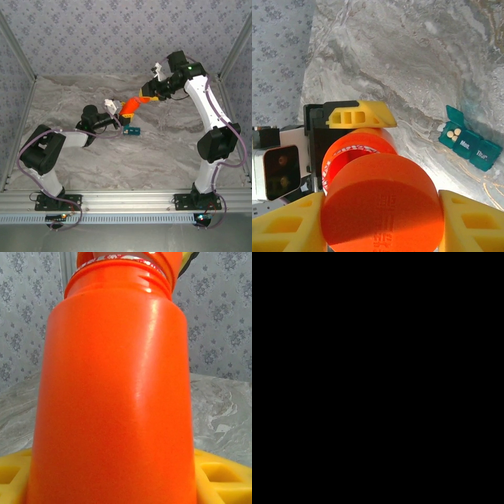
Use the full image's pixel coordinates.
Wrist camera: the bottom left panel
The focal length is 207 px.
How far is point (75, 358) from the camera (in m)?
0.05
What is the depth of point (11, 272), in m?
0.51
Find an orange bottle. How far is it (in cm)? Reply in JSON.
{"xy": [113, 399], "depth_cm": 4.9}
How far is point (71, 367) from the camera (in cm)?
5.4
